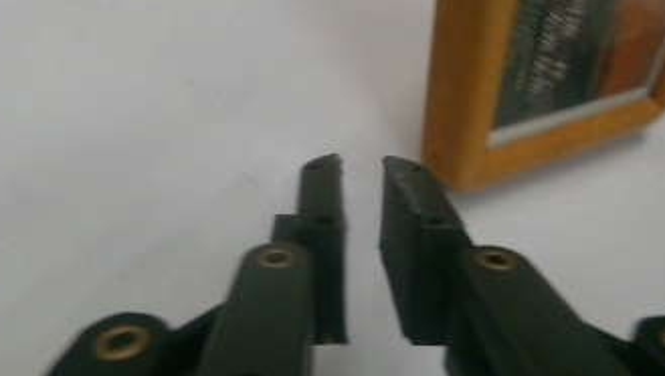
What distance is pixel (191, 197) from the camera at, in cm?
14.2 cm
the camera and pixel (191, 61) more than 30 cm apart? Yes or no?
no
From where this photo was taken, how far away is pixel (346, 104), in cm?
17.8 cm
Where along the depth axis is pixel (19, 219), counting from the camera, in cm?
12.8 cm
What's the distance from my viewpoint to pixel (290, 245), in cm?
7.9 cm
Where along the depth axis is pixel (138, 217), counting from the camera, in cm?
13.5 cm
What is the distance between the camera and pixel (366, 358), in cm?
12.4 cm
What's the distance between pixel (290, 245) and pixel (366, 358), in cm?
6.3 cm
